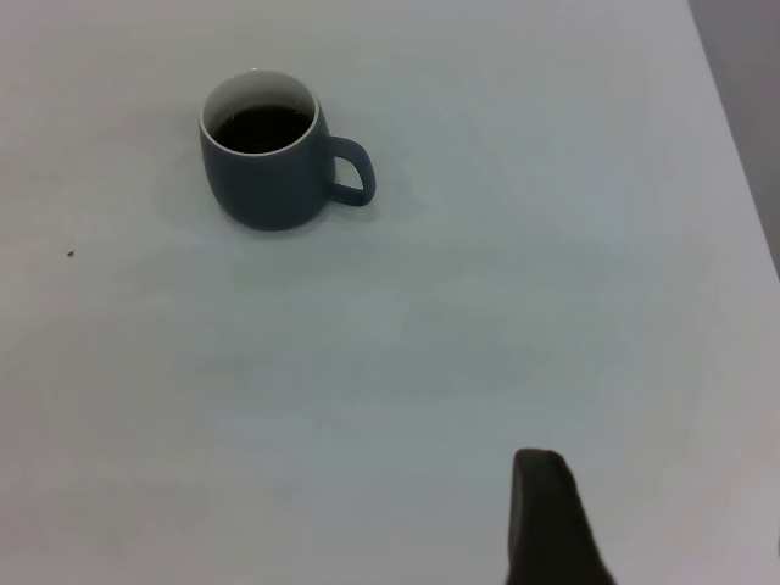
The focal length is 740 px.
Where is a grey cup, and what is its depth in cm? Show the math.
Position in the image: (261, 183)
Opposite edges: (257, 70), (305, 222)
Apparent span = √((305 - 257)² + (222 - 70)²) = 159 px
Physical span ≈ 11.5 cm
Distance = focal length × physical span / apparent span = 740 × 11.5 / 159 = 53.5 cm
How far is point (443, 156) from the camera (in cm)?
58.9
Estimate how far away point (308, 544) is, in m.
0.452
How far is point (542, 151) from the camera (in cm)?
59.3
